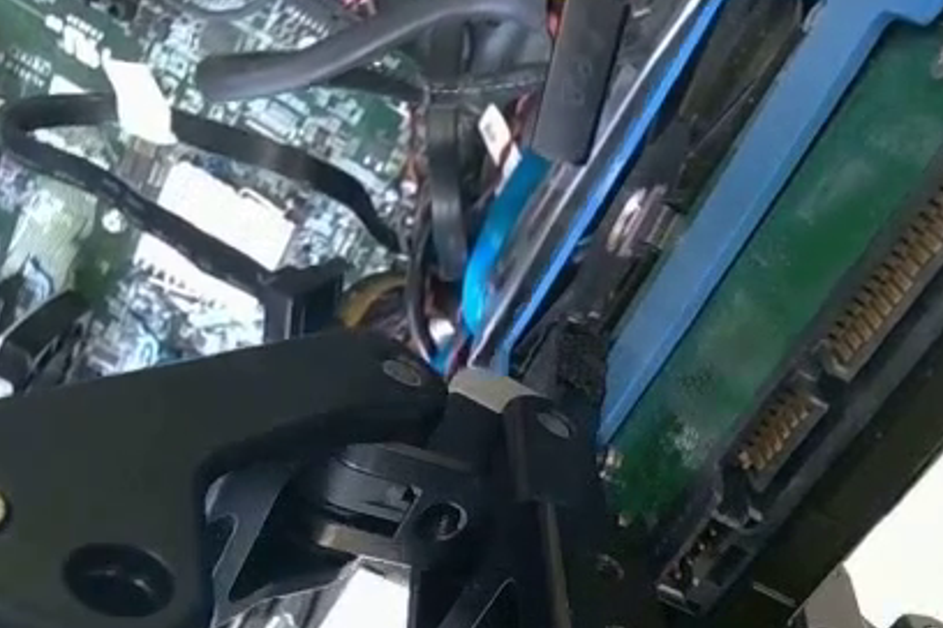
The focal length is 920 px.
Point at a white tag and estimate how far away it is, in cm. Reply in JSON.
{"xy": [146, 116], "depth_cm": 21.0}
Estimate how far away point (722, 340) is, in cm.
11.8
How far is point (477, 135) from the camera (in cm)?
27.9
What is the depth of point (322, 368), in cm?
10.0
